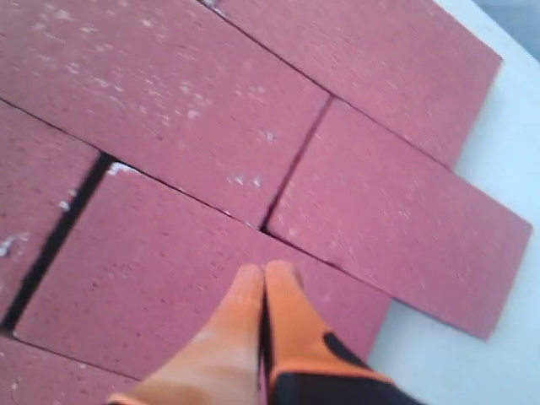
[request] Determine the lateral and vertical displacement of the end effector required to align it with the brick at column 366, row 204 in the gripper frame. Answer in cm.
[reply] 7.5 centimeters right; 5.0 centimeters down
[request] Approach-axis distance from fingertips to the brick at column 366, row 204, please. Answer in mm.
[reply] 184 millimeters
